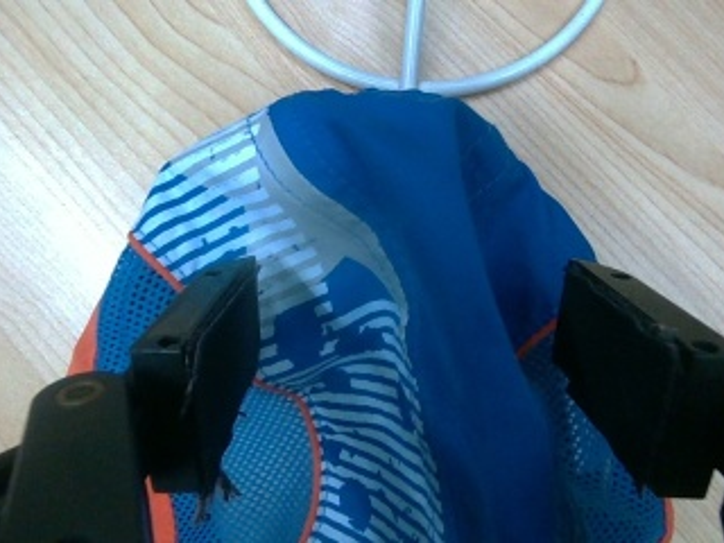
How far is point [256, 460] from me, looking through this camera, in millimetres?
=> 123mm
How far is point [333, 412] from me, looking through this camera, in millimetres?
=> 117mm
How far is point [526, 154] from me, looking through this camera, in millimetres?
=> 165mm
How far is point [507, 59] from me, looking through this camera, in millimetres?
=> 167mm
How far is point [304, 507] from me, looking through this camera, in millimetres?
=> 124mm
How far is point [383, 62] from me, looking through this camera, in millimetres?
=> 167mm
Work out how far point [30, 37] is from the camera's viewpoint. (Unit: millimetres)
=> 165mm
